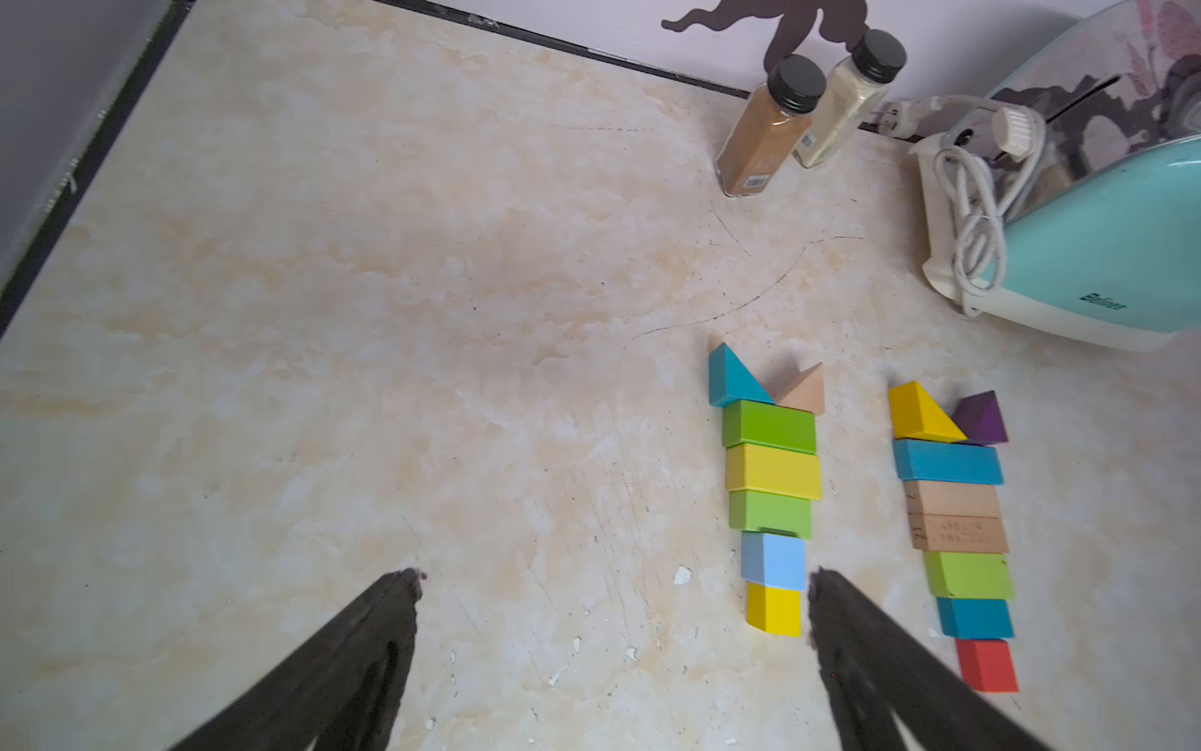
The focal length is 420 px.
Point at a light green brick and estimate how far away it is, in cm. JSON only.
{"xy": [967, 577], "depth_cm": 31.4}
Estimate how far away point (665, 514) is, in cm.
29.9
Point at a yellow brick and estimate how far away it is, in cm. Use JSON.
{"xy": [774, 470], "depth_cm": 29.6}
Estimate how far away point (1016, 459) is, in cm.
37.6
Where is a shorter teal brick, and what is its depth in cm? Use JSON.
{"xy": [974, 618], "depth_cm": 30.7}
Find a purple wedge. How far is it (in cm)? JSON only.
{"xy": [980, 420], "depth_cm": 34.8}
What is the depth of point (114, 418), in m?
0.251
